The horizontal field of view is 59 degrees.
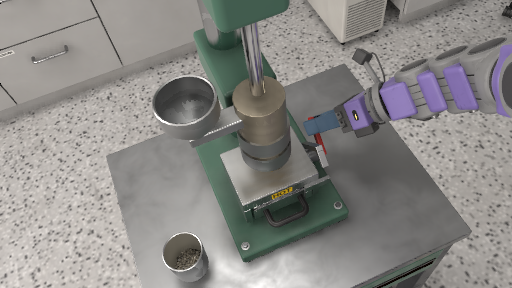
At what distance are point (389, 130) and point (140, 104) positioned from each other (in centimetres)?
141.8

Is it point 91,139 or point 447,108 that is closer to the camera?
point 447,108

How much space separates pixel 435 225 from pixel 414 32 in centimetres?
158.6

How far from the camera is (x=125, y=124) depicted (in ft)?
6.72

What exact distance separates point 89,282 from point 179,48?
45.51 inches

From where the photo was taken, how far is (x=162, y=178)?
95.4 cm

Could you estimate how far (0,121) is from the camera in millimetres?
2127

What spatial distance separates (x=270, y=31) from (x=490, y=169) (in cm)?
120.7

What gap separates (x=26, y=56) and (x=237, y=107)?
61.35 inches

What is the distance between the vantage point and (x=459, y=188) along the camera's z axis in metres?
1.72

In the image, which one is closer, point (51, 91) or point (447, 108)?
point (447, 108)

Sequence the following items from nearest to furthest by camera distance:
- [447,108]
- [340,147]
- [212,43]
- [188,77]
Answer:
1. [188,77]
2. [447,108]
3. [212,43]
4. [340,147]

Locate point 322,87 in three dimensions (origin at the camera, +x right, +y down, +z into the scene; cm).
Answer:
(15.6, -13.2, 105.1)

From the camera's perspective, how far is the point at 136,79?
7.211 ft

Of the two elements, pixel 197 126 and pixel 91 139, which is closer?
pixel 197 126

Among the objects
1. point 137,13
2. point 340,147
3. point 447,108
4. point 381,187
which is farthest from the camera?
point 137,13

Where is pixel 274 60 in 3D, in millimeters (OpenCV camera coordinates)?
(90, -405, 2181)

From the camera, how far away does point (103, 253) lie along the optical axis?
1710 millimetres

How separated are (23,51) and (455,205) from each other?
1817mm

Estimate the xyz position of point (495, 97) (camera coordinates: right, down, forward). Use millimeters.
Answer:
(291, -57, 546)

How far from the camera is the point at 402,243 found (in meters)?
0.83

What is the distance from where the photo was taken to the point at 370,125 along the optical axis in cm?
78.7

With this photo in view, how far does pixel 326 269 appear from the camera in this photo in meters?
0.81
